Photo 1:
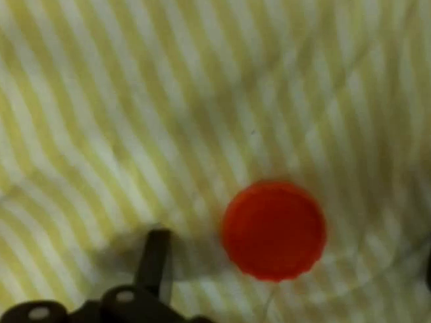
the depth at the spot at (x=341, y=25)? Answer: 13.0 centimeters.
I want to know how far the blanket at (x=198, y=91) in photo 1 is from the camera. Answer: 13.3 centimeters.
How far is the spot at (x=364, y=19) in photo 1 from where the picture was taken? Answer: 13.0 centimeters.
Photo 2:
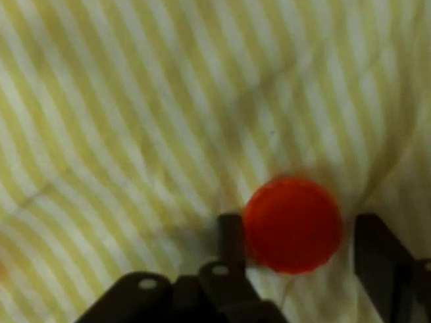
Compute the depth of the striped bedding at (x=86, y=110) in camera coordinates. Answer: 14.0 centimeters.
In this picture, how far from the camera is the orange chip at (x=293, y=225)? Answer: 15.0 centimeters.
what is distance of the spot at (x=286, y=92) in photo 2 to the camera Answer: 14.1 centimeters.
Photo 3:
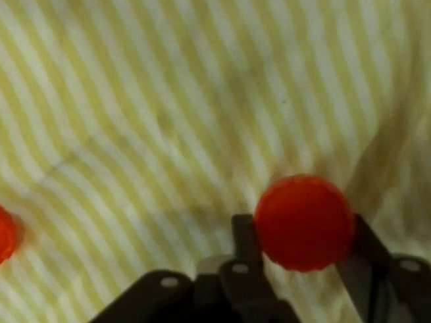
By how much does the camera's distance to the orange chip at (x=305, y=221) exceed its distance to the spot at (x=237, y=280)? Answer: 3.2 centimeters.
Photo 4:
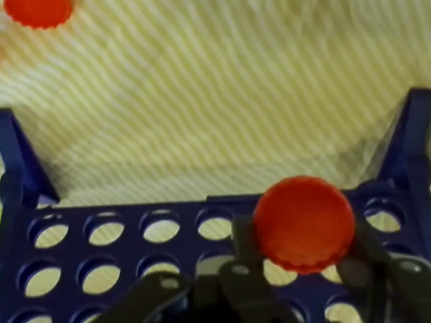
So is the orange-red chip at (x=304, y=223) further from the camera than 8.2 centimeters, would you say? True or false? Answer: True.
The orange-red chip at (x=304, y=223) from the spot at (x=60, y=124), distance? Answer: 21.2 centimeters.
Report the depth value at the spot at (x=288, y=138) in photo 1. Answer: 13.7 centimeters.
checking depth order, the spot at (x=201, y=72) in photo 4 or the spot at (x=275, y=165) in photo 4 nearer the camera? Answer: The spot at (x=201, y=72) in photo 4.
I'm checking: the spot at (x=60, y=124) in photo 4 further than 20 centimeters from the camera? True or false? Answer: True.
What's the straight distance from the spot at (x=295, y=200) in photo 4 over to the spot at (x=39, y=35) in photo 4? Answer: 18.4 centimeters.
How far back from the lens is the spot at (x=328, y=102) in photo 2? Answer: 14.2 centimeters.
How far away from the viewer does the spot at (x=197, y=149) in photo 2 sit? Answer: 14.4 centimeters.
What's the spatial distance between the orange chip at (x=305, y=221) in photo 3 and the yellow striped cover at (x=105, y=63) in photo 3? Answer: 7.8 centimeters.
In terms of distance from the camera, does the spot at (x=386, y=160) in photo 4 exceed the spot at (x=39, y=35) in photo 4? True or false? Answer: True.
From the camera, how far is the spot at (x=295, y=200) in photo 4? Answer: 14.7 centimeters.
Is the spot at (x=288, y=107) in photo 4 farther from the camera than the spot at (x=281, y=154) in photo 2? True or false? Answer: True.
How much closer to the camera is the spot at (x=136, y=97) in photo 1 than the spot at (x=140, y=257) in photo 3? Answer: 3.7 centimeters.
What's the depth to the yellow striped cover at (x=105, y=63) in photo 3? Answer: 14.6 centimeters.
